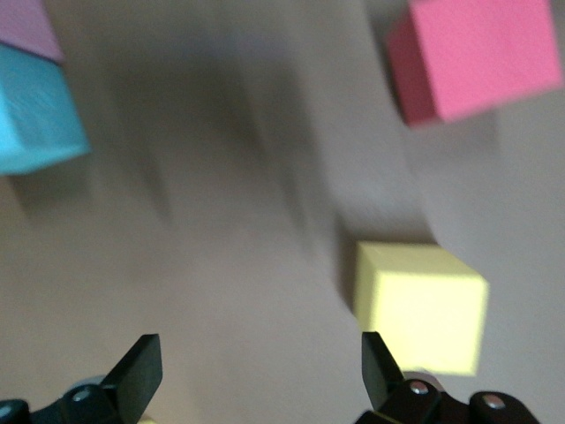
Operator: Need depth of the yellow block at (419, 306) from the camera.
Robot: 18.9 centimetres
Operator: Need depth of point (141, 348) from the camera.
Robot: 13.2 centimetres
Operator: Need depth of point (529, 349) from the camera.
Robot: 25.4 centimetres
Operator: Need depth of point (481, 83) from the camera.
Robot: 17.0 centimetres
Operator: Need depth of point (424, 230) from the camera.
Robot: 24.4 centimetres
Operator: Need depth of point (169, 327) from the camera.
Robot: 26.9 centimetres
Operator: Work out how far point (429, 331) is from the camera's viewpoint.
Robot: 19.1 centimetres
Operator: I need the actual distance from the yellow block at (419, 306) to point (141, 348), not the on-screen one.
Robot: 14.2 centimetres
